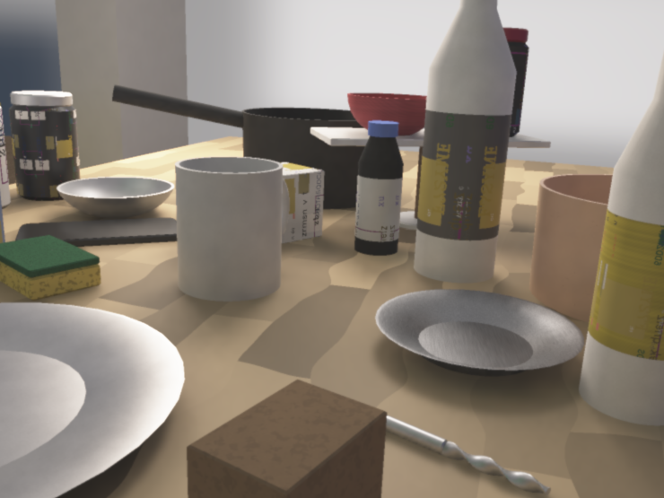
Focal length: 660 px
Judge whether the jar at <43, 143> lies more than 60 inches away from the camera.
no
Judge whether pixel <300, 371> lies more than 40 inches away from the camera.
no
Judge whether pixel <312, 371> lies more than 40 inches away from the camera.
no
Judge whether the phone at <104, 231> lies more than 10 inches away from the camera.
yes
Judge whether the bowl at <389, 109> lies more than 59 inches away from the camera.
no
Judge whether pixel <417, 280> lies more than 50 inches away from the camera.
no
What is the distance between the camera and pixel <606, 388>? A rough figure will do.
15 inches, roughly.
